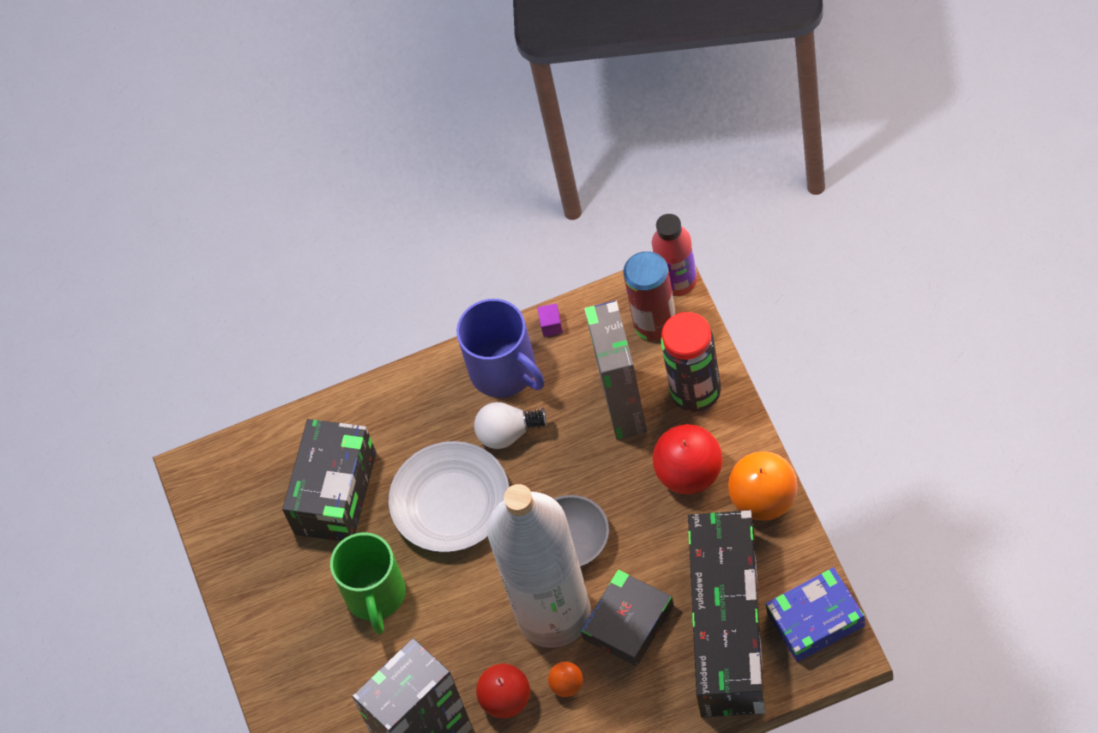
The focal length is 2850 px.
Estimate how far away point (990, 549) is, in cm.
408.6
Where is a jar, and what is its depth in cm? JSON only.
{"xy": [690, 362], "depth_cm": 329.5}
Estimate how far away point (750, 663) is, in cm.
317.3
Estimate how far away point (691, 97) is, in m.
4.517
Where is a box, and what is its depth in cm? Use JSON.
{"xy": [616, 369], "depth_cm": 325.4}
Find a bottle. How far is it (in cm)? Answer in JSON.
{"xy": [675, 253], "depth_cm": 340.2}
